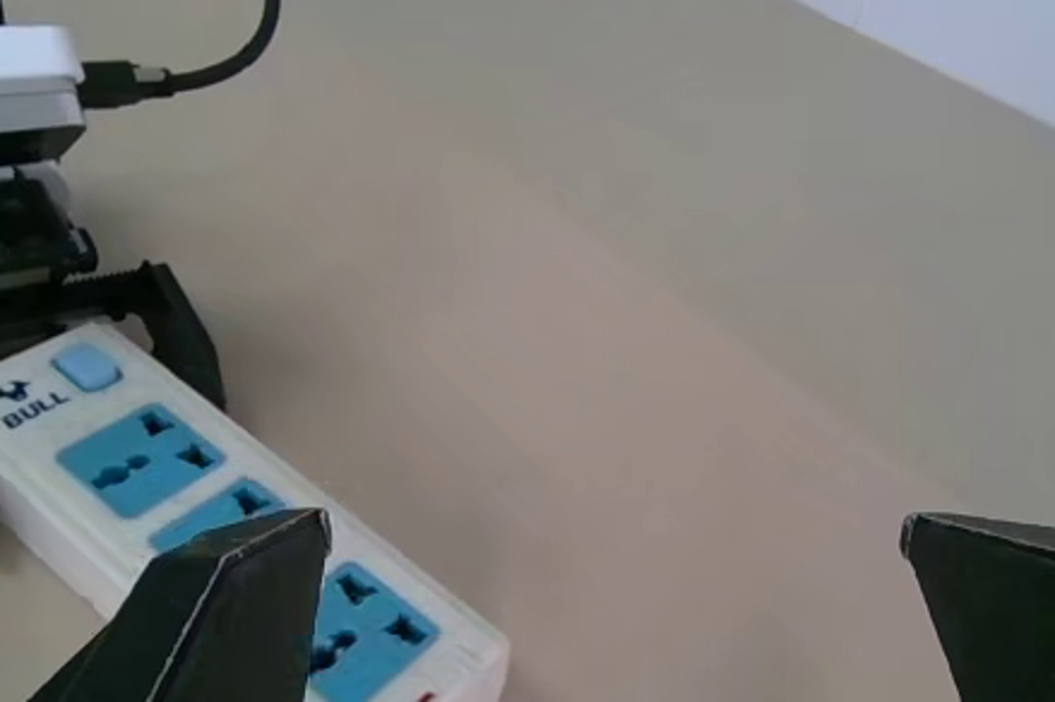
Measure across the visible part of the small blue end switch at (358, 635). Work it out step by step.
True size: about 3.1 cm
Edges: (316, 688), (393, 593)
Apparent size = sqrt((393 - 316)^2 + (688 - 593)^2) = 122 px
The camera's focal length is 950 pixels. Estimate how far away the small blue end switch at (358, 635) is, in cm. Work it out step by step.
Distance from the camera = focal length * true size / apparent size = 950 * 3.1 / 122 = 24.1 cm
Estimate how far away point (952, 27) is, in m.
0.62
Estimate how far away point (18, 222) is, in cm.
27.5
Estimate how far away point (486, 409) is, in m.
0.35
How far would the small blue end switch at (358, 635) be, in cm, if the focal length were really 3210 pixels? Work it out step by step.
Distance from the camera = focal length * true size / apparent size = 3210 * 3.1 / 122 = 81.6 cm
